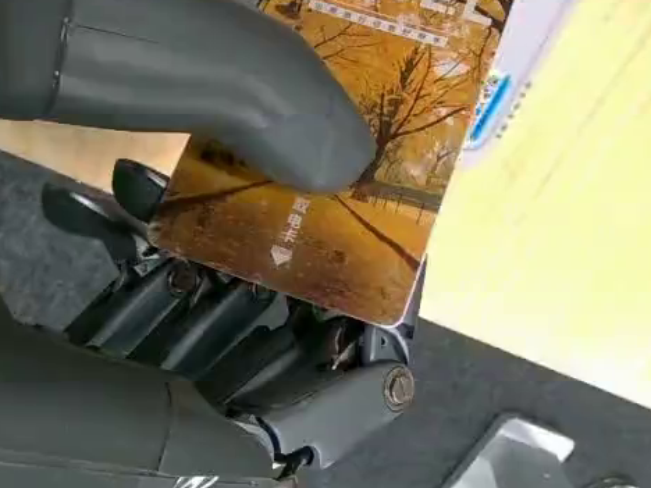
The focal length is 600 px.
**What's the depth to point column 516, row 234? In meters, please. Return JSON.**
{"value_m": 0.260}

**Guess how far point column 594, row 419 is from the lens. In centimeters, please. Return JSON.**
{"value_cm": 152.3}

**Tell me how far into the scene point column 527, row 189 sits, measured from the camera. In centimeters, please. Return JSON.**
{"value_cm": 25.2}

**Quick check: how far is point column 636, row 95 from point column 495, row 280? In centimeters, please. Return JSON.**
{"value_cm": 9.8}

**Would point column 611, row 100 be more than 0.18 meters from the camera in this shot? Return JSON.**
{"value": true}

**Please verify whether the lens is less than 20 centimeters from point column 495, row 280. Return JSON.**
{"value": false}

